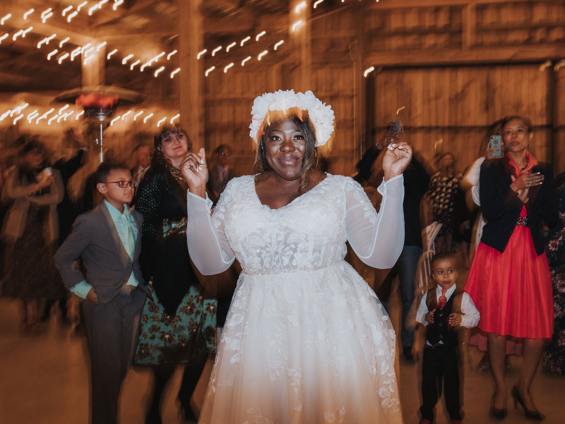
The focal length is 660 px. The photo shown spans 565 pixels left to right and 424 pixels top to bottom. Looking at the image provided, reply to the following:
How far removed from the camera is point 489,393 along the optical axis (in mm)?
4221

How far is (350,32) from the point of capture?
12.3 meters

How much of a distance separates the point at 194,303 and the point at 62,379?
1.64m

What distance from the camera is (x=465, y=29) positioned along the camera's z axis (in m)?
11.6

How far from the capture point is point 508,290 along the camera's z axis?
3656mm

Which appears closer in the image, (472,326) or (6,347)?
(472,326)

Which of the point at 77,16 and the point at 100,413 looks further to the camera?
the point at 77,16

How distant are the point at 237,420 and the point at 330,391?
323 mm

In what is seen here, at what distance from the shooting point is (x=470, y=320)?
11.5 ft

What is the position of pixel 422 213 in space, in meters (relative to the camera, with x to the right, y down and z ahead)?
(1.44, 0.02, 6.73)

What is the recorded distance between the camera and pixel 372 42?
12.5 metres

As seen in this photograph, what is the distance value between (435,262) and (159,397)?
1.68 m

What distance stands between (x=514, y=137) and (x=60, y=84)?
12.4m

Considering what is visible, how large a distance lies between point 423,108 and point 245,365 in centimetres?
1069

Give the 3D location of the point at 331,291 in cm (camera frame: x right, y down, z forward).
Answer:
(17, 27, 227)

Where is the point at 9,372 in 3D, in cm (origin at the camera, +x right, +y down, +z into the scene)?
(-194, 114, 470)

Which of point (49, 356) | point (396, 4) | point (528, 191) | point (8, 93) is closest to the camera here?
point (528, 191)

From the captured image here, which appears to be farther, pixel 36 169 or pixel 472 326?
pixel 36 169

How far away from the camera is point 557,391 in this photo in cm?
423

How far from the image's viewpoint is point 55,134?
14494mm

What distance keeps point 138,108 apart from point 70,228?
8043 mm

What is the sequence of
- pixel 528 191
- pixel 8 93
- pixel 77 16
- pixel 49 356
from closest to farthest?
pixel 528 191, pixel 49 356, pixel 77 16, pixel 8 93

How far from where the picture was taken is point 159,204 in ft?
11.1
